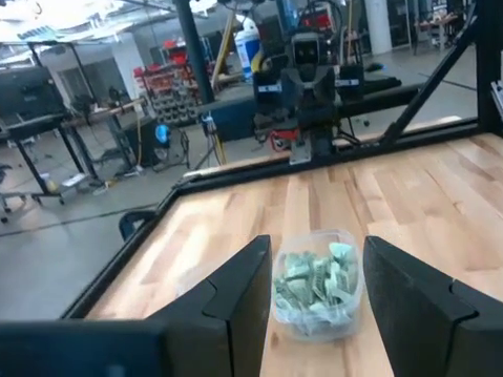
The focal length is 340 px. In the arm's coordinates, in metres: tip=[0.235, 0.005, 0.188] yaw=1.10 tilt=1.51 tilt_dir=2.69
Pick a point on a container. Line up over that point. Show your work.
Container: at (318, 317)
Spot straight below the gripper: below the image
Error right in the image: about -0.022 m
Error up in the image: about 0.146 m
Image right, in the arm's axes = (cos(yaw), sin(yaw)) = (cos(1.10), sin(1.10)) = (0.454, 0.891)
Image up, in the arm's axes = (-sin(yaw), cos(yaw)) = (-0.891, 0.454)
Move = error right * image right + error up * image up = -0.022 * (0.454, 0.891) + 0.146 * (-0.891, 0.454) = (-0.140, 0.047) m
Target = tip + move = (0.235, 0.005) + (-0.140, 0.047) = (0.095, 0.052) m
Distance to move = sqrt((-0.140)^2 + 0.047^2) = 0.148 m
Lined up to begin with (within 0.02 m)? 0.148 >= 0.02, so no
